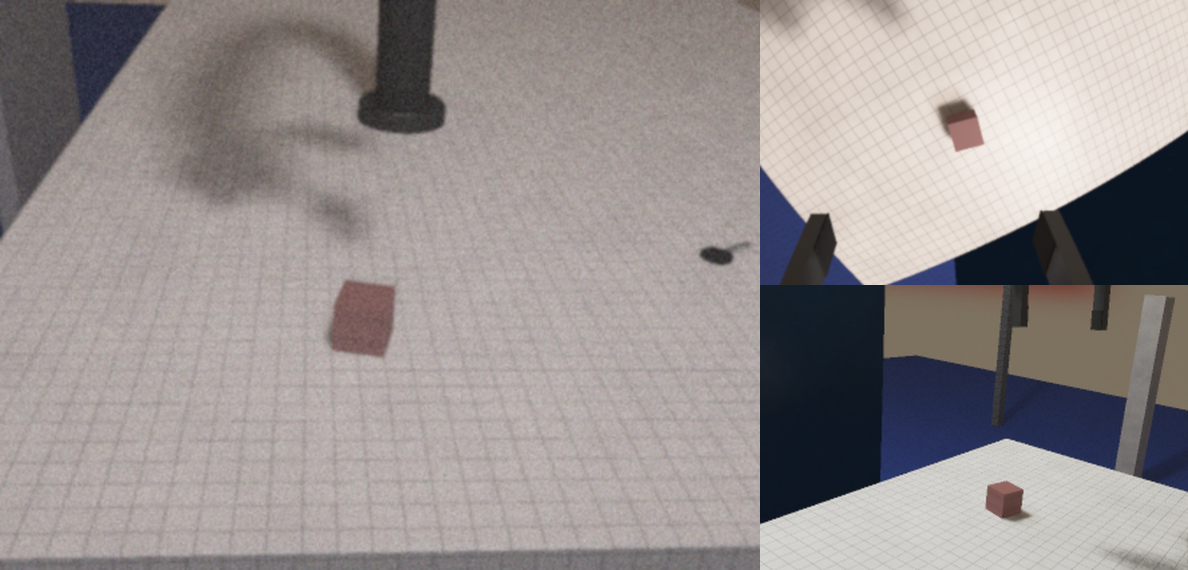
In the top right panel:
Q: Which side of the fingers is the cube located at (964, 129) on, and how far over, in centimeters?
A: right 3.2
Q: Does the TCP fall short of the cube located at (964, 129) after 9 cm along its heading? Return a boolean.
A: True
